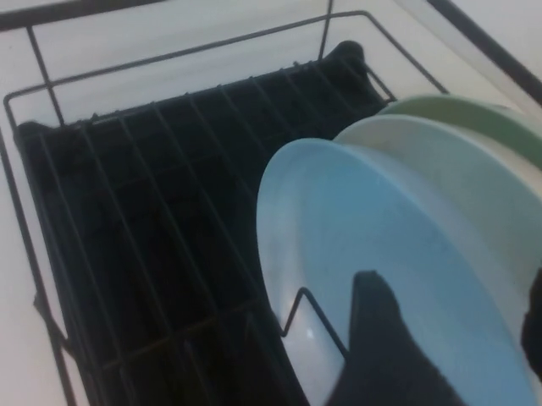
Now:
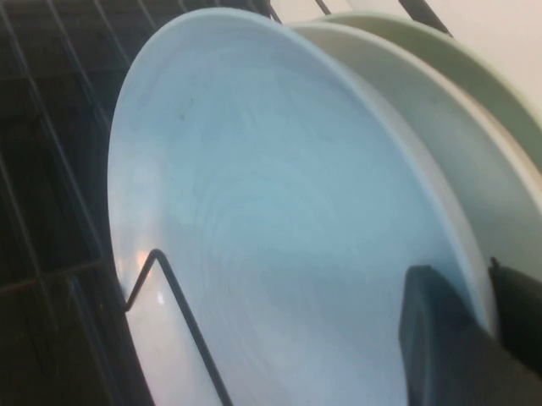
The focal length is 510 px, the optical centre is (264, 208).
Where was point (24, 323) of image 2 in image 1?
[215, 354]
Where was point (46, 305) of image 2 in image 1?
[227, 339]
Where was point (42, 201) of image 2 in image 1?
[212, 258]
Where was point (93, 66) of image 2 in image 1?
[230, 144]
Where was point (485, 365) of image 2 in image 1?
on the gripper
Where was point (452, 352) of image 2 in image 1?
on the gripper
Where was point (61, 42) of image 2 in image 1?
[204, 130]
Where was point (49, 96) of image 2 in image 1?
[202, 174]
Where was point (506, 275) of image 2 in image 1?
on the gripper
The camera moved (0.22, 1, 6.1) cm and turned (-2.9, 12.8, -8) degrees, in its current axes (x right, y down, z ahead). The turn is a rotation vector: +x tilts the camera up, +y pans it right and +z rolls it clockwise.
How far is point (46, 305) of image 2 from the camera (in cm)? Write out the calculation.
In image 1: (227, 339)
Lens distortion: small
Corrected for the turn = (227, 339) rotated by (2.9, -12.8, 8) degrees = (93, 302)
Shift in x = 93 - 46 = 47 px
Pixels from centre = 93 - 264 = -171 px
Depth = (focal length * move right - pixels from centre * move ahead) / shift = (510 * 0.22 - (-171) * 6.1) / 47 = (112.2 - (-1043.1)) / 47 = 1155.3 / 47 = 24.6 cm
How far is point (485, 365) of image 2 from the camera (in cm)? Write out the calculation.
In image 1: it moves with the camera, so can't triangulate
Depth by eye ~ 7.4 cm
